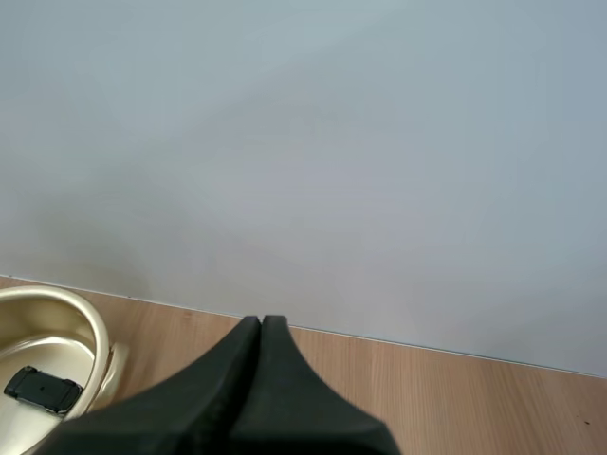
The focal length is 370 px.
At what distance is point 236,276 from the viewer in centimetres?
36.5

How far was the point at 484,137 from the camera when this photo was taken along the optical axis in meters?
0.22

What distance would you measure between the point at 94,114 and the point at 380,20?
190 mm

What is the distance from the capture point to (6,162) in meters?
0.29

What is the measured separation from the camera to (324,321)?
40.9 cm

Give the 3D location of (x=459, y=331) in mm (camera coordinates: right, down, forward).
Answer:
(163, 106, 389)

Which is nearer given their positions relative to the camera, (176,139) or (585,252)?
(176,139)

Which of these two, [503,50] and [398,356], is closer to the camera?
[503,50]

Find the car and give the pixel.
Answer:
[43,389]

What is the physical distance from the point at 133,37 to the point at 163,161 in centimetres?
8.7

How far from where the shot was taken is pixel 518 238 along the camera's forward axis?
280 mm

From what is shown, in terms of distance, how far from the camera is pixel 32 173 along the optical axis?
293 millimetres

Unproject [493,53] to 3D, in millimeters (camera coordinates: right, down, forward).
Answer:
(96, -91, 186)

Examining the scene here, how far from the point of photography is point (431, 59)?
0.630 feet

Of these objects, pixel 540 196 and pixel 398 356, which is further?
pixel 398 356

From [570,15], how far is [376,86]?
0.307ft

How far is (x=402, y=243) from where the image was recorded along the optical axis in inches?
11.79

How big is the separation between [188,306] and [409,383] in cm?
26.2
